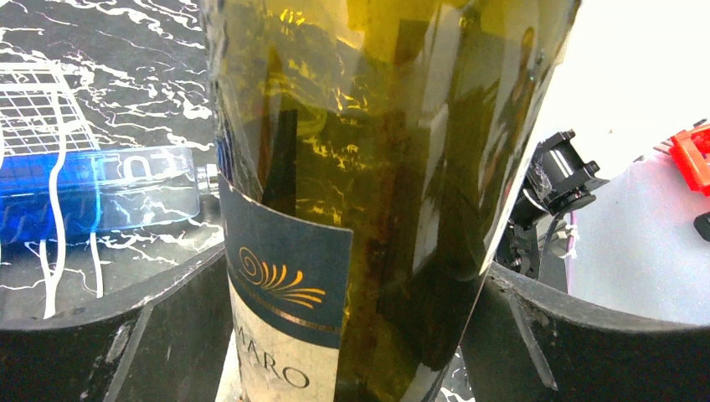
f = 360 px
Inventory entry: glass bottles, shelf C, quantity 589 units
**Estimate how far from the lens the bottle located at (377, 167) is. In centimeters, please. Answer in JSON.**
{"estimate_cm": 6.2}

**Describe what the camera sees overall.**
A green-tinted glass container with a dark blue and cream label fills the middle of the view, between two dark gripper fingers. To the left, a blue translucent item and a white wire rack rest on a black marble-patterned surface. On the right there is some black equipment and a bright red object near a pale surface.

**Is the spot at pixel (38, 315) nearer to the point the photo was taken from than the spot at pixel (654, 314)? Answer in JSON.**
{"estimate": true}

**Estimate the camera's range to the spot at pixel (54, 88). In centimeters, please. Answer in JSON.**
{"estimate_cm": 29.7}

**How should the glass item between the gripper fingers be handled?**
Grip firmly but gently; keep upright.

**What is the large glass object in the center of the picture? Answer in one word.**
Bottle

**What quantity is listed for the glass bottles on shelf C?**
589 units

